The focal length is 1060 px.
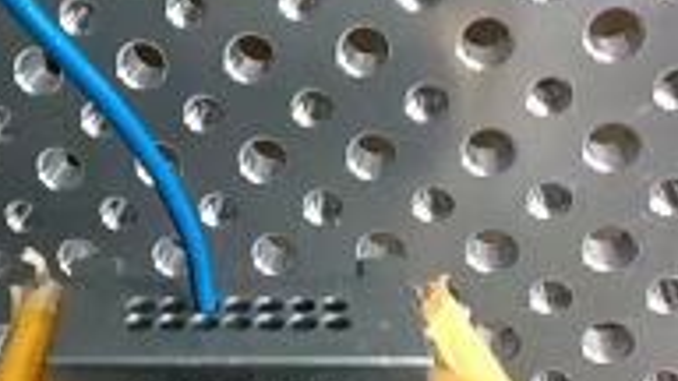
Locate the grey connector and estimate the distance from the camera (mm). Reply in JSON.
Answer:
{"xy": [238, 336], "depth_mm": 115}

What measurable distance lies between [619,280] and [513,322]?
0.068 feet

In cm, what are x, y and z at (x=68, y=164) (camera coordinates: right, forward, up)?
(-5.3, 20.5, 0.5)

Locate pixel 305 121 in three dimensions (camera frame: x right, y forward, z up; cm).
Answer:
(-0.6, 19.2, 1.2)

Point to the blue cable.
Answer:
(61, 47)

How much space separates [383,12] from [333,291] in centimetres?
7.1

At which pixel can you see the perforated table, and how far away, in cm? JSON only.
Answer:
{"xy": [633, 79], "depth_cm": 18.3}

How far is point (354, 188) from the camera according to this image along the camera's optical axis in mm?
197

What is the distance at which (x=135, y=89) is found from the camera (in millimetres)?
192

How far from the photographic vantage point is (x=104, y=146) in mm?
197

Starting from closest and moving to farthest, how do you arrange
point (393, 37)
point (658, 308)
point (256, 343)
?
1. point (256, 343)
2. point (393, 37)
3. point (658, 308)

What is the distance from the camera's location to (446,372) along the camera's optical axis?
0.12 metres

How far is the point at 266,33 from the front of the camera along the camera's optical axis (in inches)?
7.24

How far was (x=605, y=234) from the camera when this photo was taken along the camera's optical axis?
19.9 cm

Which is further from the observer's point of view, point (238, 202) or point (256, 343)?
point (238, 202)

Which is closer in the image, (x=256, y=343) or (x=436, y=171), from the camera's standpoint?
(x=256, y=343)

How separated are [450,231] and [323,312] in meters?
0.08

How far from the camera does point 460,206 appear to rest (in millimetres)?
196

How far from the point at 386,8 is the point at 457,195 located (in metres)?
0.04

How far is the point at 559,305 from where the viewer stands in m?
0.21
